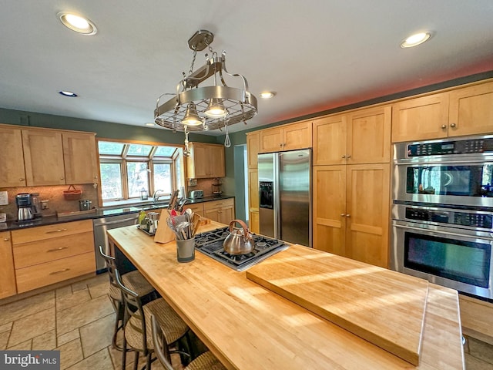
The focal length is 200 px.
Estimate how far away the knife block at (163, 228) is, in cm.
186.1
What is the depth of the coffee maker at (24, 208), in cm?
275.2
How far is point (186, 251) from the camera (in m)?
1.430
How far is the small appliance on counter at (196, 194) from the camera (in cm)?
465.6
